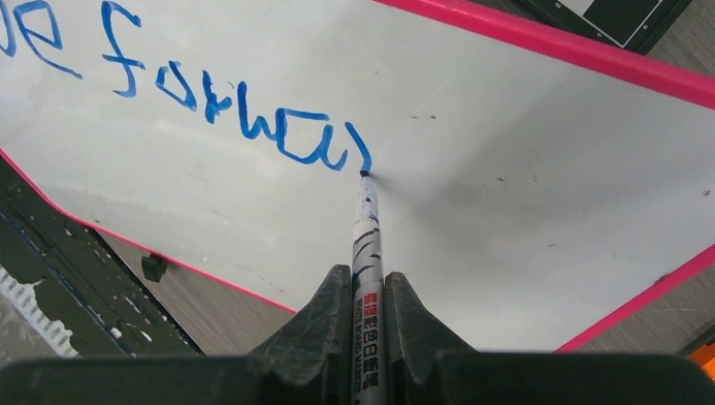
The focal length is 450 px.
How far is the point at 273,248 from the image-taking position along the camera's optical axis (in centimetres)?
29.4

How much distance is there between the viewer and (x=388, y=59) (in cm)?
14.6

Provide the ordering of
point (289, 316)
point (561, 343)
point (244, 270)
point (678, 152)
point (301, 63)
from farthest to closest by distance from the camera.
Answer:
point (289, 316) → point (244, 270) → point (561, 343) → point (301, 63) → point (678, 152)

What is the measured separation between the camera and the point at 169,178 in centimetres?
27.5

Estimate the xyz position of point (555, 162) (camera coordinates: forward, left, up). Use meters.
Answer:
(0.149, -0.067, 0.013)

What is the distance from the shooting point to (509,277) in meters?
0.211

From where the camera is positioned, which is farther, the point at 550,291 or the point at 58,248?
the point at 58,248

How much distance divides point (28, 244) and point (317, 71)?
442 millimetres

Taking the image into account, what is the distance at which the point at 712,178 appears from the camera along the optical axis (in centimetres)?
12.8

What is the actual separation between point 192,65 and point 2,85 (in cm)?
15.3

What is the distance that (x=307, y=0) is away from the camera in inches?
5.59

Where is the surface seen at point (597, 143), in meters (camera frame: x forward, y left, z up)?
(0.136, -0.075, 0.019)

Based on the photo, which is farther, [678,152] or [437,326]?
[678,152]

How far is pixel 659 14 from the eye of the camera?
11.71 inches

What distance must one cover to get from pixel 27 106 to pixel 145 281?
0.683ft

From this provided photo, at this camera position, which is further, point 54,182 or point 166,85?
point 54,182

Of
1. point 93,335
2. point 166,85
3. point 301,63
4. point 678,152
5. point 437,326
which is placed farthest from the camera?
point 93,335

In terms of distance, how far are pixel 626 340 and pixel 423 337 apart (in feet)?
1.098

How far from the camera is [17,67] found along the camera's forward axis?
0.796 feet

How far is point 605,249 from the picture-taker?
0.170 metres

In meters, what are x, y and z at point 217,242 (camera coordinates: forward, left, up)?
(0.321, 0.099, -0.029)

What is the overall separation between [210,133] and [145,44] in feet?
0.155

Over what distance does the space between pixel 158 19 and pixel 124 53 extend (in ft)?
0.114
